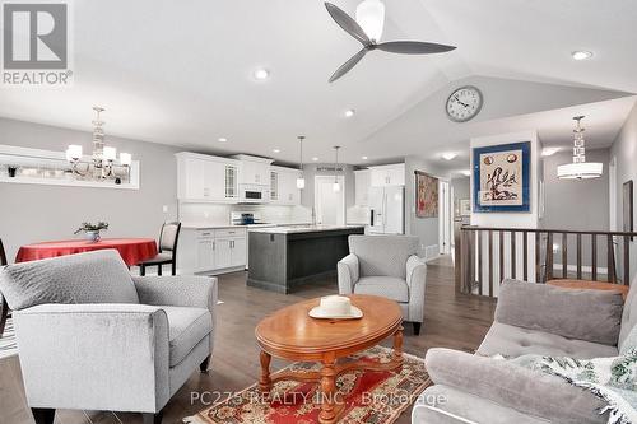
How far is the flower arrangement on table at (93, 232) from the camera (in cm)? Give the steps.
Edge pixels: (76, 229), (107, 229)
True span ≈ 35.9 cm
Span in pixels = 107 - 76 = 31 px
Focal length ≈ 320 px
Depth = focal length · true span / span in pixels = 320 · 35.9 / 31 = 370.6 cm
